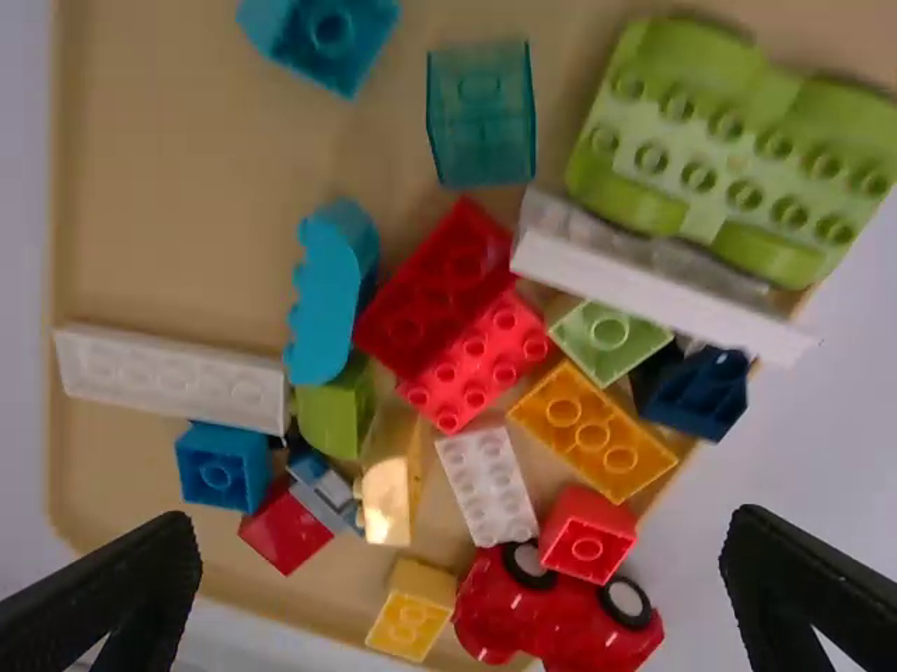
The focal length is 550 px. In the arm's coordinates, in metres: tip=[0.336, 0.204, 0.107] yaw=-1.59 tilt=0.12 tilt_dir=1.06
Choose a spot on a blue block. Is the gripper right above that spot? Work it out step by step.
Blue block: pixel (481, 105)
Where the gripper would land: (496, 311)
Offset right in the image ≈ -0.005 m
Offset up in the image ≈ 0.070 m
Image right, in the arm's axes = (cos(yaw), sin(yaw)) = (cos(-1.59), sin(-1.59)) = (-0.019, -1.000)
Image up, in the arm's axes = (-sin(yaw), cos(yaw)) = (1.000, -0.019)
Move = offset right * image right + offset up * image up = -0.005 * (-0.019, -1.000) + 0.070 * (1.000, -0.019) = (0.070, 0.004) m
Target = tip + move = (0.336, 0.204) + (0.070, 0.004) = (0.406, 0.208) m
Length of the move = sqrt(0.070^2 + 0.004^2) = 0.070 m
Lined up (within 0.02 m)? 0.070 >= 0.02, so no
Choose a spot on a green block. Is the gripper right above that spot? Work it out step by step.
Green block: pixel (739, 154)
Where the gripper would land: (496, 311)
Offset right in the image ≈ 0.072 m
Offset up in the image ≈ 0.056 m
Image right, in the arm's axes = (cos(yaw), sin(yaw)) = (cos(-1.59), sin(-1.59)) = (-0.019, -1.000)
Image up, in the arm's axes = (-sin(yaw), cos(yaw)) = (1.000, -0.019)
Move = offset right * image right + offset up * image up = 0.072 * (-0.019, -1.000) + 0.056 * (1.000, -0.019) = (0.055, -0.073) m
Target = tip + move = (0.336, 0.204) + (0.055, -0.073) = (0.391, 0.131) m
Length of the move = sqrt(0.055^2 + (-0.073)^2) = 0.091 m
Lined up (within 0.02 m)? 0.091 >= 0.02, so no
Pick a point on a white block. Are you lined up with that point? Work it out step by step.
White block: pixel (117, 367)
Where the gripper would land: (496, 311)
Offset right in the image ≈ -0.162 m
Offset up in the image ≈ -0.031 m
Image right, in the arm's axes = (cos(yaw), sin(yaw)) = (cos(-1.59), sin(-1.59)) = (-0.019, -1.000)
Image up, in the arm's axes = (-sin(yaw), cos(yaw)) = (1.000, -0.019)
Move = offset right * image right + offset up * image up = -0.162 * (-0.019, -1.000) + (-0.031) * (1.000, -0.019) = (-0.028, 0.163) m
Target = tip + move = (0.336, 0.204) + (-0.028, 0.163) = (0.308, 0.367) m
Length of the move = sqrt((-0.028)^2 + 0.163^2) = 0.165 m
Lined up (within 0.02 m)? 0.165 >= 0.02, so no
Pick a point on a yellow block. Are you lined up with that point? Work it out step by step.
Yellow block: pixel (418, 608)
Where the gripper would land: (496, 311)
Offset right in the image ≈ -0.036 m
Offset up in the image ≈ -0.157 m
Image right, in the arm's axes = (cos(yaw), sin(yaw)) = (cos(-1.59), sin(-1.59)) = (-0.019, -1.000)
Image up, in the arm's axes = (-sin(yaw), cos(yaw)) = (1.000, -0.019)
Move = offset right * image right + offset up * image up = -0.036 * (-0.019, -1.000) + (-0.157) * (1.000, -0.019) = (-0.156, 0.039) m
Target = tip + move = (0.336, 0.204) + (-0.156, 0.039) = (0.180, 0.243) m
Length of the move = sqrt((-0.156)^2 + 0.039^2) = 0.161 m
Lined up (within 0.02 m)? 0.161 >= 0.02, so no
